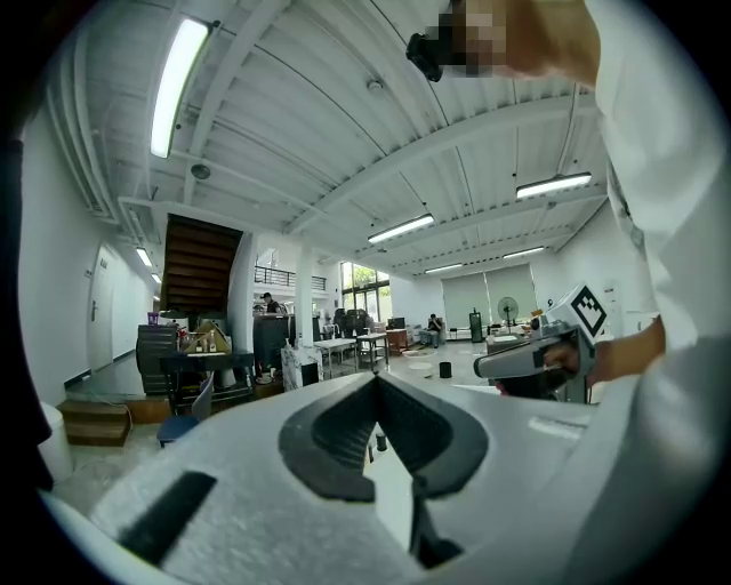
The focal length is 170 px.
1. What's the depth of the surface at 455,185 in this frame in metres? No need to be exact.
2.1 meters.
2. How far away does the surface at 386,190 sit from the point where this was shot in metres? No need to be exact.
2.2 meters.
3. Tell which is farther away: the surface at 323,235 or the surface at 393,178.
The surface at 323,235.
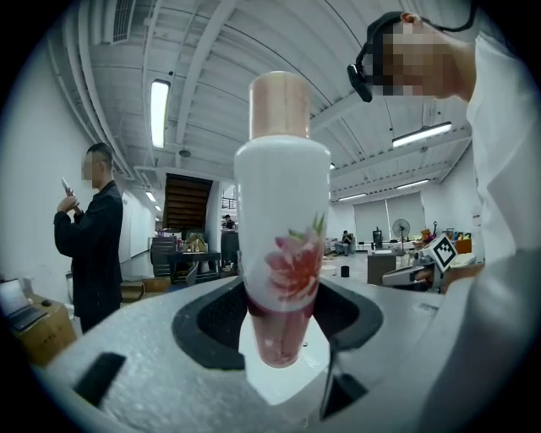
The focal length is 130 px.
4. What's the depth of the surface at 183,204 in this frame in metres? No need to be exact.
3.5 meters.
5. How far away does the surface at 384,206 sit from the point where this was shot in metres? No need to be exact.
4.8 meters.
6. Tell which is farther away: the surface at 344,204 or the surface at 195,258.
The surface at 344,204.
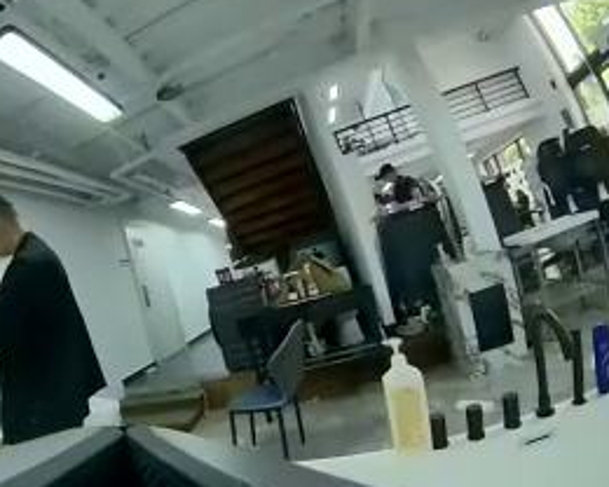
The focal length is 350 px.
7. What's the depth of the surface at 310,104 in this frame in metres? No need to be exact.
3.5 meters.
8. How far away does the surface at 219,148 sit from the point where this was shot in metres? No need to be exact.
3.9 meters.
